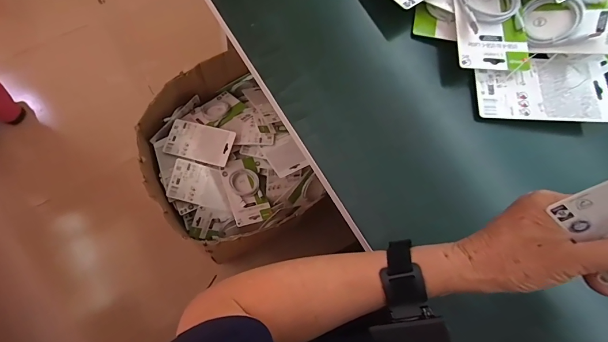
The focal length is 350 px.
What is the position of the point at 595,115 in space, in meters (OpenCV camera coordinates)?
(0.371, -0.072, 0.490)

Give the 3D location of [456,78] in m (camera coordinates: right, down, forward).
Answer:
(0.212, -0.131, 0.518)

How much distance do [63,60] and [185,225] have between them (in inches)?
47.91

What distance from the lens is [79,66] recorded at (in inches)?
63.04

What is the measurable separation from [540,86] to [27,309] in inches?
54.65

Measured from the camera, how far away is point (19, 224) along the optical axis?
3.457ft

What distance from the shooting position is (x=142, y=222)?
138.9 cm

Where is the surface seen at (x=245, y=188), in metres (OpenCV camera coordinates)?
(-0.158, 0.047, 0.903)

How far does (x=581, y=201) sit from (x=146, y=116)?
0.823m

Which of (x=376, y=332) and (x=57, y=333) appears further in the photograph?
(x=57, y=333)

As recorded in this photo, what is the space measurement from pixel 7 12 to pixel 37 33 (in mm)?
122

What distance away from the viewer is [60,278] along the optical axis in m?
1.083

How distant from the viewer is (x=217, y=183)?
0.885 m

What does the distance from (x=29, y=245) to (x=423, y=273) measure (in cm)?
124.8

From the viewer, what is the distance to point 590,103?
494mm

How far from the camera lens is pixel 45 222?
3.685 ft

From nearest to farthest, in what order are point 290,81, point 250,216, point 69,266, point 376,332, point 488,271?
1. point 488,271
2. point 376,332
3. point 290,81
4. point 250,216
5. point 69,266

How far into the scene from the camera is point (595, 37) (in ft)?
1.539

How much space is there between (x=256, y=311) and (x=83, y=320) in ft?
3.467

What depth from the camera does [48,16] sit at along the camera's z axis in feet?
4.807

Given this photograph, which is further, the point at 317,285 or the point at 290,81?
the point at 290,81

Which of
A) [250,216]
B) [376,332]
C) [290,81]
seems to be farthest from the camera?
[250,216]
